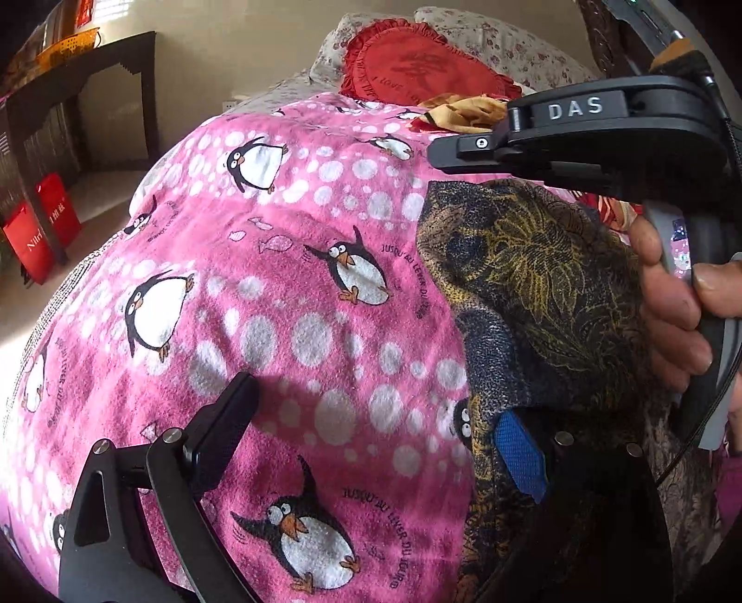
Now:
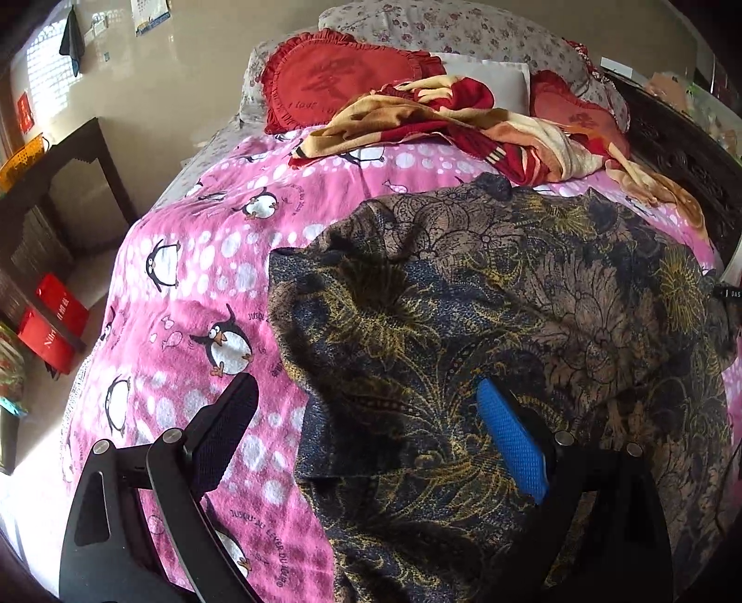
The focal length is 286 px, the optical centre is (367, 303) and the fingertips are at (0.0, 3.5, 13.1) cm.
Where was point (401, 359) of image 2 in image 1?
[546, 317]
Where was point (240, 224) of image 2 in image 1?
[374, 154]
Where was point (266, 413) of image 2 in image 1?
[409, 360]
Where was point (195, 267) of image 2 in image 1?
[310, 177]
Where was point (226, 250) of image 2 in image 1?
[359, 171]
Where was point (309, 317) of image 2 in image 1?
[465, 256]
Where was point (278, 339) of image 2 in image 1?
[436, 267]
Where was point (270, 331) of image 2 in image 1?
[409, 268]
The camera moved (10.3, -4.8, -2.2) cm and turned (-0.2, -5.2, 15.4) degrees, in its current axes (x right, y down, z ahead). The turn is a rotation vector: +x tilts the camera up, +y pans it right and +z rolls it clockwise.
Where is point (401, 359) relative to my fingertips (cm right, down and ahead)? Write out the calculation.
Same point in image 1: (546, 317)
Lens distortion: too large to triangulate
Estimated depth ≈ 17.6 cm
Right of the camera = (x − centre x) × depth / focal length = (401 − 367) × 17.6 / 286 = 2.1 cm
Down from the camera = (y − centre y) × depth / focal length = (359 − 303) × 17.6 / 286 = 3.4 cm
Offset = (right, down, depth) − fingertips = (2.1, 3.4, 17.6) − (0.0, 3.5, 13.1) = (2.1, -0.1, 4.5) cm
Is that point where the fingertips would close? no
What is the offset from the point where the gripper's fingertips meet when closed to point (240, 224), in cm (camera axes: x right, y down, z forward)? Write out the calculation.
Same point in image 1: (374, 154)
Lens distortion: too large to triangulate
Estimated depth ≈ 22.3 cm
Right of the camera ≈ -11.0 cm
Down from the camera ≈ -6.8 cm
Offset = (right, down, depth) − fingertips = (-11.0, -6.8, 22.3) − (0.0, 3.5, 13.1) = (-11.0, -10.3, 9.2) cm
Is that point where the fingertips would close? no
